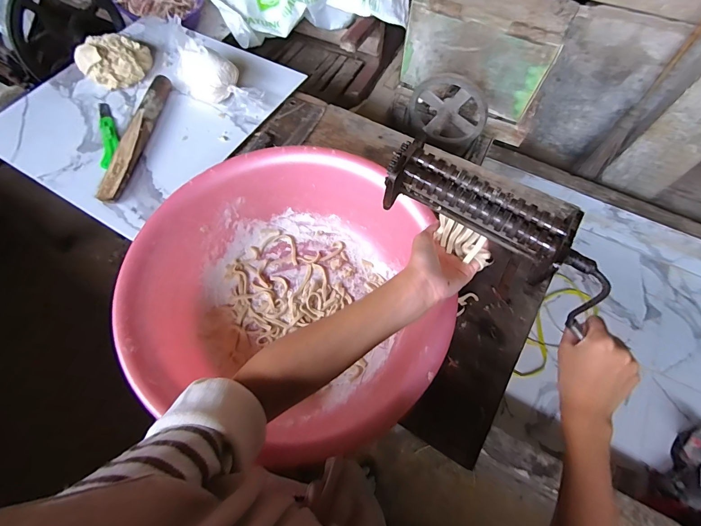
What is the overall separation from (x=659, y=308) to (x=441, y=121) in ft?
4.243

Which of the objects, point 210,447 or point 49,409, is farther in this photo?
point 49,409

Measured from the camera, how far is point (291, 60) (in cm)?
139.7

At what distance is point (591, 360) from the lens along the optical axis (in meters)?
0.375

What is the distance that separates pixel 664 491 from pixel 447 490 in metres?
0.667

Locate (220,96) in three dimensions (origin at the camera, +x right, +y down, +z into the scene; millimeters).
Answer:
(-267, -343, 727)

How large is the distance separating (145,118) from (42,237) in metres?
1.276

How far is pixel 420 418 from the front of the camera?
488 millimetres

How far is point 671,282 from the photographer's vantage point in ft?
4.763

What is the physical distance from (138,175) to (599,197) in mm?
1588

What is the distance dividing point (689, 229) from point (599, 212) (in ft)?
1.004

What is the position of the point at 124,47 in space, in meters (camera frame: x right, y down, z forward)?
(-0.481, -0.459, 0.753)

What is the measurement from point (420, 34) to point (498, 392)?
2.774ft

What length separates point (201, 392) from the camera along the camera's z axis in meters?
0.301

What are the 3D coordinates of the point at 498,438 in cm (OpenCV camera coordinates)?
(43.1, 51.1, 102.9)

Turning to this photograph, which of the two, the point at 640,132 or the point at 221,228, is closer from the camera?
the point at 221,228

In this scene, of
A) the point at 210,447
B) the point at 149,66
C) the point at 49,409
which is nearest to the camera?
the point at 210,447

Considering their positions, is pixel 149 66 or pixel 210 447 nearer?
pixel 210 447

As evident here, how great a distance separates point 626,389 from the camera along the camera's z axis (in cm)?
37.3

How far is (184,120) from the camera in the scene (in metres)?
0.712

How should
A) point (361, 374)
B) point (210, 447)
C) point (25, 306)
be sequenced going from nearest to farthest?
point (210, 447)
point (361, 374)
point (25, 306)

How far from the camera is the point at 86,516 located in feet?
0.586

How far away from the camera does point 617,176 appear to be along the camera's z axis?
157.1cm
